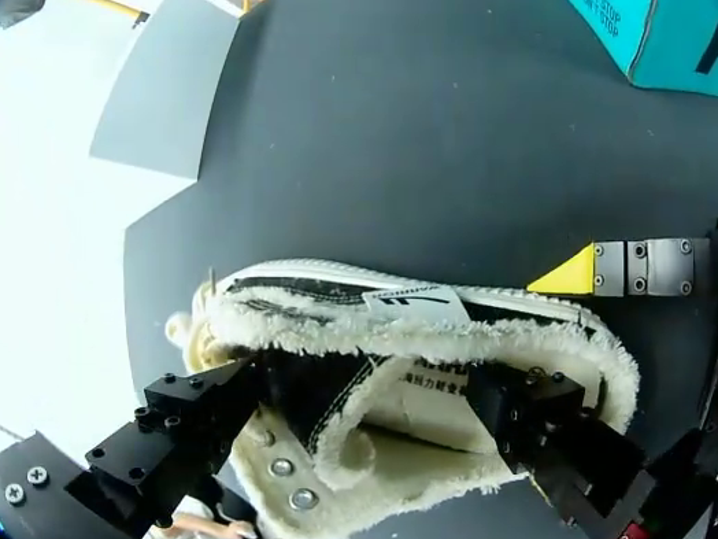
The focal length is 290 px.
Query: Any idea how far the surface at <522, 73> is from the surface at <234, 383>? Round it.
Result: I get 21 centimeters.
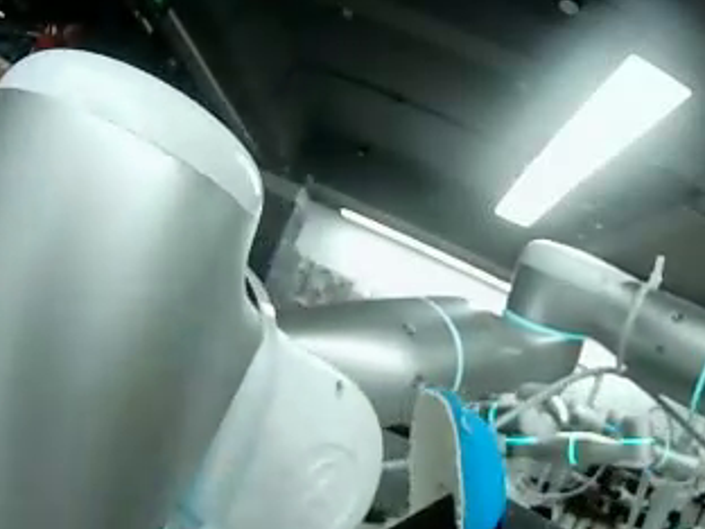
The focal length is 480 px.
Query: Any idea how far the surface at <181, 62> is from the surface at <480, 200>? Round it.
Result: I get 290 centimeters.
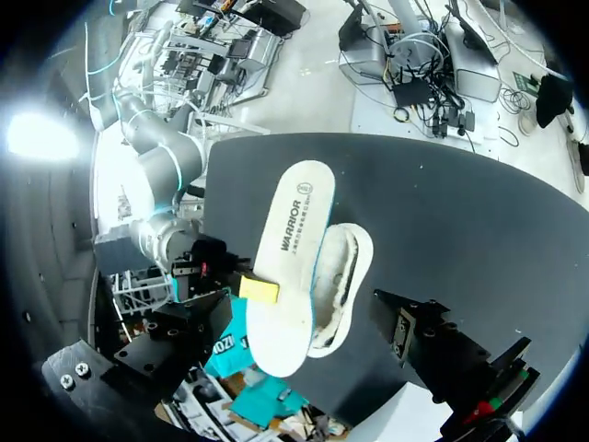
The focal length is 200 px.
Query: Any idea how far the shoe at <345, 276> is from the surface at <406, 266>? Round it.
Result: I get 9 centimeters.
